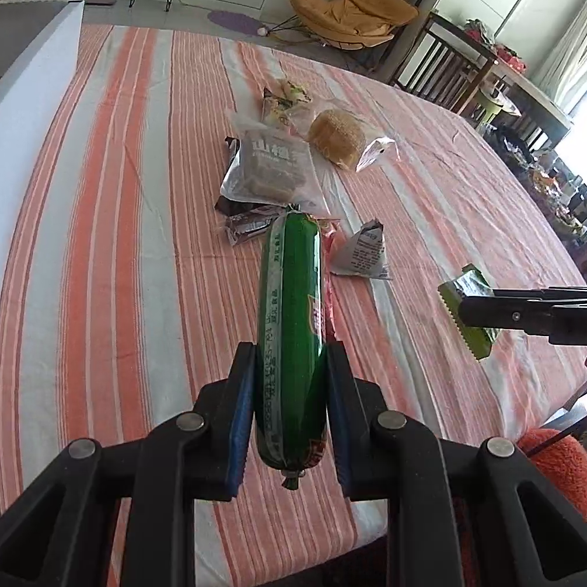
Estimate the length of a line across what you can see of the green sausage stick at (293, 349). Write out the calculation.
True size ≈ 2.1 cm
Edges: (258, 348), (323, 350)
Size in pixels = √((323 − 258)² + (350 − 348)²) = 65 px
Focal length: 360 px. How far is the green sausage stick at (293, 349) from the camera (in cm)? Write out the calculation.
Distance = focal length × true size ÷ size in pixels = 360 × 2.1 ÷ 65 = 11.6 cm
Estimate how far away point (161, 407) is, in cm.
18.9
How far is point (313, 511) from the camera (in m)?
0.181
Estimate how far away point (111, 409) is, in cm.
17.6
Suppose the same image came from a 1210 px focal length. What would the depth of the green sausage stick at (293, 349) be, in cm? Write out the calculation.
Distance = focal length × true size ÷ size in pixels = 1210 × 2.1 ÷ 65 = 39.1 cm
